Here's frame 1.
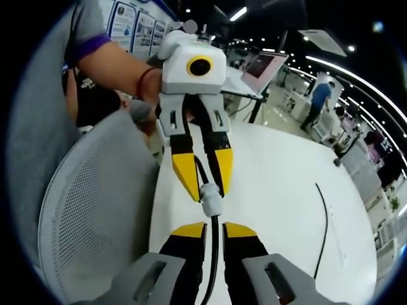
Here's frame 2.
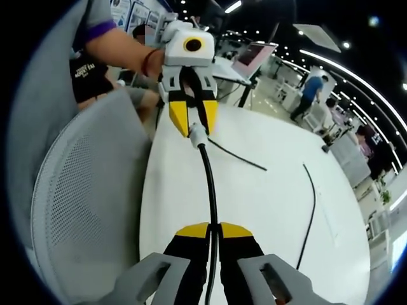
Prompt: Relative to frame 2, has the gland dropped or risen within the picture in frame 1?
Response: Dropped

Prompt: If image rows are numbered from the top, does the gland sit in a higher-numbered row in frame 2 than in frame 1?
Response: No

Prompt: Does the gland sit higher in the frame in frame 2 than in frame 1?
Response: Yes

